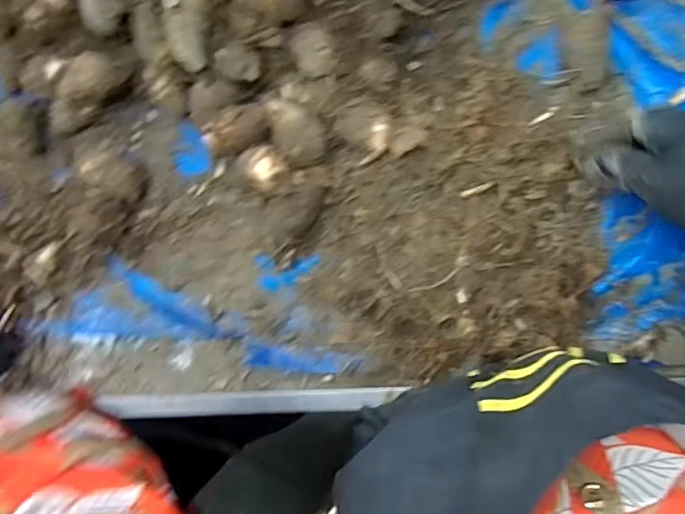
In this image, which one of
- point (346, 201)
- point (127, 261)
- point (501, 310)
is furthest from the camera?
point (127, 261)

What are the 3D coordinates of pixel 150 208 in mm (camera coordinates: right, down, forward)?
(-192, -47, 562)

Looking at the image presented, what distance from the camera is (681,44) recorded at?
17.52 inches

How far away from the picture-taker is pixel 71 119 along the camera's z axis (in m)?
0.573

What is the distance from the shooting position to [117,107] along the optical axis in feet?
1.872

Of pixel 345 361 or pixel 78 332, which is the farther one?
pixel 78 332

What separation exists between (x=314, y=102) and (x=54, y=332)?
0.384 m

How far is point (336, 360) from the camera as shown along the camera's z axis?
1.681ft

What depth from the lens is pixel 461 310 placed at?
0.449 metres

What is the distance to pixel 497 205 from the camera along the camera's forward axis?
1.446 feet

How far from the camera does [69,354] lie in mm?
609

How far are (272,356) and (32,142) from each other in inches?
13.18

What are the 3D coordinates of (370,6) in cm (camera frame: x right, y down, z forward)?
(2.6, -20.8, 45.5)

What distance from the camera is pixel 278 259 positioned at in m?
0.527

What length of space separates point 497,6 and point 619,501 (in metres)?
0.428

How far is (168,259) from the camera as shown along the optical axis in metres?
0.563

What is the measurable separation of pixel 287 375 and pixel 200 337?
0.348 ft

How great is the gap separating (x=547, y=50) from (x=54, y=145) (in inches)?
20.08

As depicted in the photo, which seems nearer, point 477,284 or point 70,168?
point 477,284

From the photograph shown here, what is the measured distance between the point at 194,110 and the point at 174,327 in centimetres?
22.2

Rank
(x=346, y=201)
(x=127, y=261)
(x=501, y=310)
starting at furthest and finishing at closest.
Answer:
(x=127, y=261) → (x=346, y=201) → (x=501, y=310)

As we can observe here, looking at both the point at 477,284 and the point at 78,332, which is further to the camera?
the point at 78,332

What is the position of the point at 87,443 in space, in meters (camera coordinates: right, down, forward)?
(-0.154, 0.115, 0.328)
